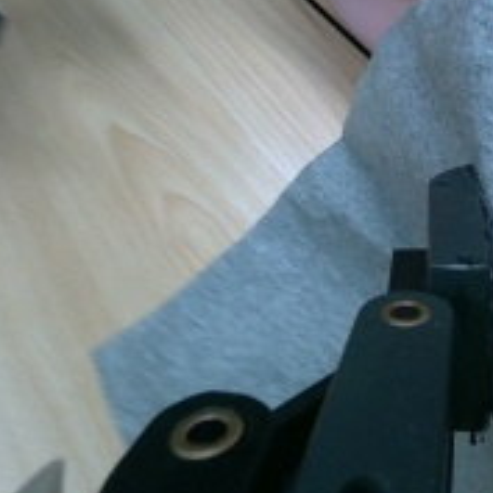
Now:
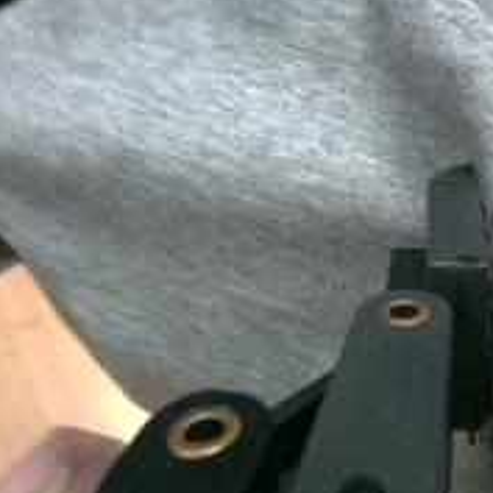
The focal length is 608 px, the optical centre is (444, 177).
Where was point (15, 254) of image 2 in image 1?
moved
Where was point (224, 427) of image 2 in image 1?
on the gripper
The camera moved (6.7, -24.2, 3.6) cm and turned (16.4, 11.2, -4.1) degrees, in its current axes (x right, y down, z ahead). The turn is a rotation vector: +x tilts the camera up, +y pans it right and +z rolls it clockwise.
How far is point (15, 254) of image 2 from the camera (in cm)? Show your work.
In image 1: it moved, so can't triangulate
Depth by eye ≈ 15.6 cm
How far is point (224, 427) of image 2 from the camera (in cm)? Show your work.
In image 1: it moves with the camera, so can't triangulate
Depth by eye ≈ 5.8 cm
